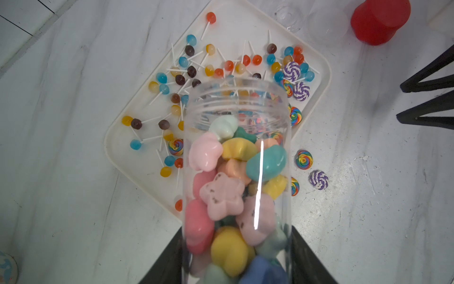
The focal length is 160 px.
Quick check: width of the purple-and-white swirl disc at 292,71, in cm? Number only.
2.6
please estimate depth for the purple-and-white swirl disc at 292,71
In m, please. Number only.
0.242
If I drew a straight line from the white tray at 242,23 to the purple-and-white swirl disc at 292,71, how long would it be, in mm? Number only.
110
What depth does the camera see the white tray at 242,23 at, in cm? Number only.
25.5
